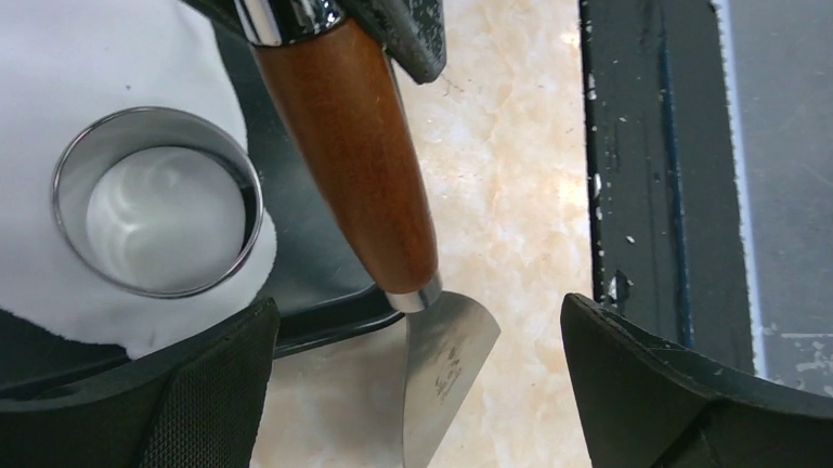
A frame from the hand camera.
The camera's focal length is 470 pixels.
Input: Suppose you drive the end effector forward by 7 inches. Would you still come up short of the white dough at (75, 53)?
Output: no
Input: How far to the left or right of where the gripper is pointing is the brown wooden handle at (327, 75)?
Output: left 1.7 centimetres
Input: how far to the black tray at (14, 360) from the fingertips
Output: 16.0 centimetres
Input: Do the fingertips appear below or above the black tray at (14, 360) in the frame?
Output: above
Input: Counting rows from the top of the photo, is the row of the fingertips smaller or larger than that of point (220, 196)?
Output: larger
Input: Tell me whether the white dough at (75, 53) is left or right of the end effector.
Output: left
